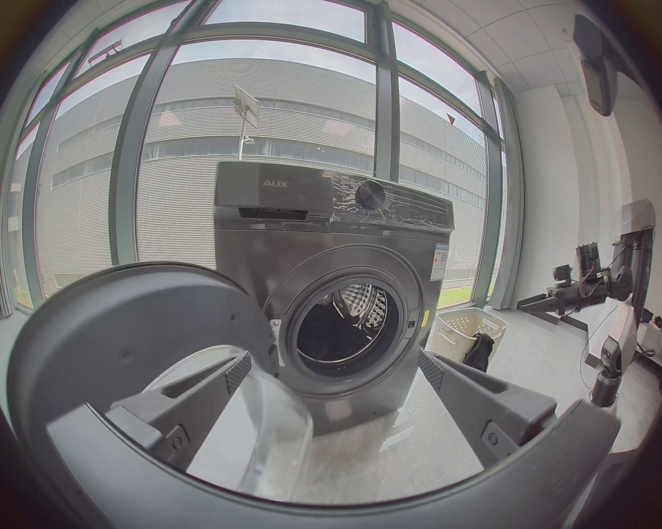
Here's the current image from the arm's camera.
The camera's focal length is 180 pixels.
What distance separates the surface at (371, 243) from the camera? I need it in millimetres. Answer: 375 millimetres
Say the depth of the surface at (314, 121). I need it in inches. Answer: 35.9 inches
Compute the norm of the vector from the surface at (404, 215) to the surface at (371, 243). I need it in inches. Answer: 4.1 inches
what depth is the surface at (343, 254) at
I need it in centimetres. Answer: 36.7 centimetres
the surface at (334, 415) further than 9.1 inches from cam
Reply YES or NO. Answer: YES
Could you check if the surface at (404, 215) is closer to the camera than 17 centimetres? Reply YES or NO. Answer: NO
